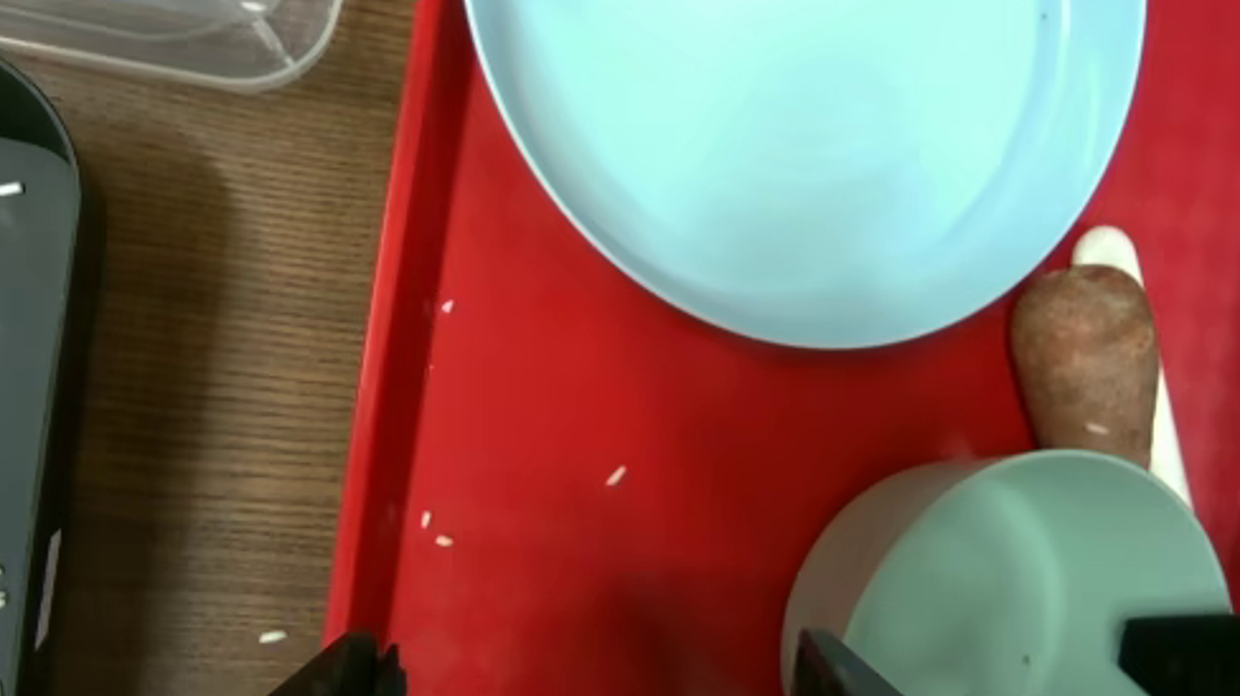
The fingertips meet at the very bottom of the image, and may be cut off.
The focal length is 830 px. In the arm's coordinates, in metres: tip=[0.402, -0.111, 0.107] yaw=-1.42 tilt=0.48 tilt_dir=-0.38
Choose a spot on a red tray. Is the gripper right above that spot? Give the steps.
Red tray: pixel (590, 608)
Going straight down, the gripper lands at: (474, 495)
Error right in the picture ≈ 0.031 m
Error up in the picture ≈ -0.031 m
Picture right, in the arm's axes = (cos(yaw), sin(yaw)) = (cos(-1.42), sin(-1.42)) = (0.150, -0.989)
Picture up, in the arm's axes = (-sin(yaw), cos(yaw)) = (0.989, 0.150)
Move = error right × picture right + error up × picture up = 0.031 × (0.150, -0.989) + (-0.031) × (0.989, 0.150) = (-0.026, -0.035) m
New position = tip + move = (0.402, -0.111) + (-0.026, -0.035) = (0.376, -0.146) m
Distance to move = √((-0.026)² + (-0.035)²) = 0.044 m
Lined up (within 0.02 m)? 0.044 ≥ 0.02, so no
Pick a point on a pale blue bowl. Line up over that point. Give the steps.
Pale blue bowl: pixel (816, 97)
Going straight down, the gripper lands at: (474, 495)
Error right in the picture ≈ 0.090 m
Error up in the picture ≈ 0.105 m
Picture right, in the arm's axes = (cos(yaw), sin(yaw)) = (cos(-1.42), sin(-1.42)) = (0.150, -0.989)
Picture up, in the arm's axes = (-sin(yaw), cos(yaw)) = (0.989, 0.150)
Move = error right × picture right + error up × picture up = 0.090 × (0.150, -0.989) + 0.105 × (0.989, 0.150) = (0.117, -0.073) m
New position = tip + move = (0.402, -0.111) + (0.117, -0.073) = (0.519, -0.184) m
Distance to move = √(0.117² + (-0.073)²) = 0.138 m
Lined up already (within 0.02 m)? 0.138 ≥ 0.02, so no
